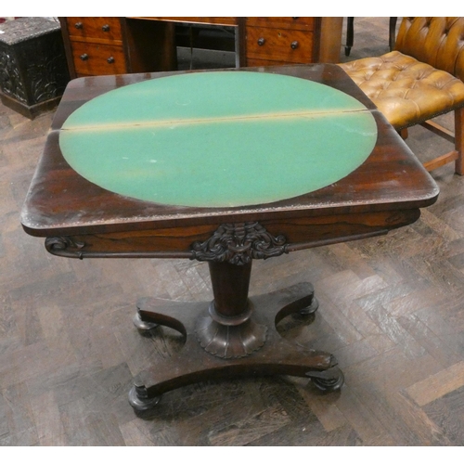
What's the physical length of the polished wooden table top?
Roughly 84 centimeters.
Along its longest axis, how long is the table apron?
Roughly 82 centimeters.
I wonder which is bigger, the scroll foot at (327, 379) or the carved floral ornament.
The carved floral ornament.
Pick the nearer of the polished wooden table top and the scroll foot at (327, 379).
The polished wooden table top.
